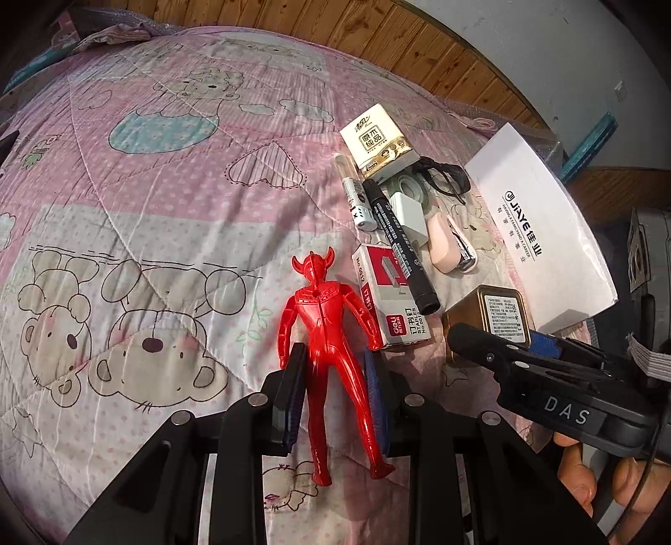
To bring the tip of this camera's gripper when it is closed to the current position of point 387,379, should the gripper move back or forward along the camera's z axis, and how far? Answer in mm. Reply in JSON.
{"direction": "back", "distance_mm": 41}

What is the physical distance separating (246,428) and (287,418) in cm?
1.3

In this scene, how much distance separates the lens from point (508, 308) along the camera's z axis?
154 mm

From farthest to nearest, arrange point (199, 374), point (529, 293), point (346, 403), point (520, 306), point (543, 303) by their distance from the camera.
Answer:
point (529, 293)
point (543, 303)
point (520, 306)
point (346, 403)
point (199, 374)

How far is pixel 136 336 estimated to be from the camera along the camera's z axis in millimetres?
101

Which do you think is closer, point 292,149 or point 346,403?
point 346,403

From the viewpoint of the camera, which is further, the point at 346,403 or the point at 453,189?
the point at 453,189

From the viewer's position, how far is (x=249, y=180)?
17.2cm

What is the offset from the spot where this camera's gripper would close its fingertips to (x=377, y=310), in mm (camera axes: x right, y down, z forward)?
(24, -20, 18)

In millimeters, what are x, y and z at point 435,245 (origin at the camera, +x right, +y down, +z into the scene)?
(86, -33, 209)

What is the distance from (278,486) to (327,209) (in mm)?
183

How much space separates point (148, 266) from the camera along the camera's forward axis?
118mm

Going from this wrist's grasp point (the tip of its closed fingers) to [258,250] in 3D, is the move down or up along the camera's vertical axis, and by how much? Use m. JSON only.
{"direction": "up", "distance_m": 0.055}

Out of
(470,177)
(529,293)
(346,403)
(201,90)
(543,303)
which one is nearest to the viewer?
(346,403)

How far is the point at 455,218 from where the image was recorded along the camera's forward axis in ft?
0.867

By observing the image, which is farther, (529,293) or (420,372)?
(529,293)

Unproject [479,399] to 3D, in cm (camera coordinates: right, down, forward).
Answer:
(11.6, 9.3, 17.0)

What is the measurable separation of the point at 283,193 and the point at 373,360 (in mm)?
135

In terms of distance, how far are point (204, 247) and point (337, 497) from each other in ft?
0.525

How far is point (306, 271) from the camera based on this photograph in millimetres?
135

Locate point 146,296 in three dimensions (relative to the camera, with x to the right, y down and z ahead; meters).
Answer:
(-0.101, 0.006, 0.112)

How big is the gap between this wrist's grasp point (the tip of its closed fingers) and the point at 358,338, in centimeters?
2.3

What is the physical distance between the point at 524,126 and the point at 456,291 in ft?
2.776

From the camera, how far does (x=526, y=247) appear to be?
0.274 metres

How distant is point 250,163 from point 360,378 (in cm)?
17.4

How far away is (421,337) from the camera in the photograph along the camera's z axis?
153 mm

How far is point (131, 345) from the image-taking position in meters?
0.098
